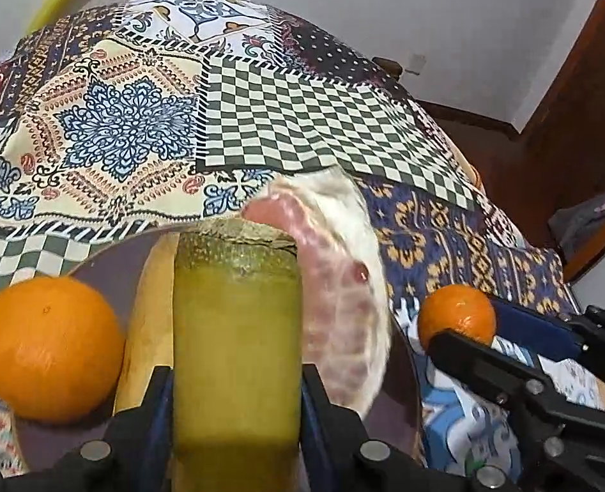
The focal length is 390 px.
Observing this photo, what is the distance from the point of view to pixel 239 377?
0.093m

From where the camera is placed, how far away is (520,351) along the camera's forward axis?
0.250 meters

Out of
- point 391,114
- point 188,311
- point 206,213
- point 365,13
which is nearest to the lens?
point 188,311

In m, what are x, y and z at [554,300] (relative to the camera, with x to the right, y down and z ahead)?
(0.230, 0.043, 0.300)

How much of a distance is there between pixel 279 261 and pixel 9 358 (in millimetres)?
104

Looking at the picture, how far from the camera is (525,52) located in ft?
5.322

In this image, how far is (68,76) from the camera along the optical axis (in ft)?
0.912

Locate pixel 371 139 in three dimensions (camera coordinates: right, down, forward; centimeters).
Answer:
(6.9, -10.4, 37.2)

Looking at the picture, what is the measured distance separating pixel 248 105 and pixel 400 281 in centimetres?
23.0

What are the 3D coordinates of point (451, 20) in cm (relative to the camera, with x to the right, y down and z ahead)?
(67.4, -96.5, 140.5)

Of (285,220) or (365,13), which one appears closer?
(285,220)

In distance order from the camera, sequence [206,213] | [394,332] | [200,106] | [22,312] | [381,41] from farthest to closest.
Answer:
[381,41] > [200,106] > [206,213] > [394,332] > [22,312]

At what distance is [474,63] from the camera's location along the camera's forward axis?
163.3cm

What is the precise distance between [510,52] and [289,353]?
2.110 meters

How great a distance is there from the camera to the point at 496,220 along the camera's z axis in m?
0.386

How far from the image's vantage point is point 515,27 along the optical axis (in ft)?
4.848

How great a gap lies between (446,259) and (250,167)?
6.14 inches

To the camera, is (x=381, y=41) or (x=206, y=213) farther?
(x=381, y=41)

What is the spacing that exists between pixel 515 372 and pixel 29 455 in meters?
0.193

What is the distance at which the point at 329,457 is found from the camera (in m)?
0.077

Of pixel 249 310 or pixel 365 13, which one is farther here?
pixel 365 13

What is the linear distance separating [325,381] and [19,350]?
0.118 m

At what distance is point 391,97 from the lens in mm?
484
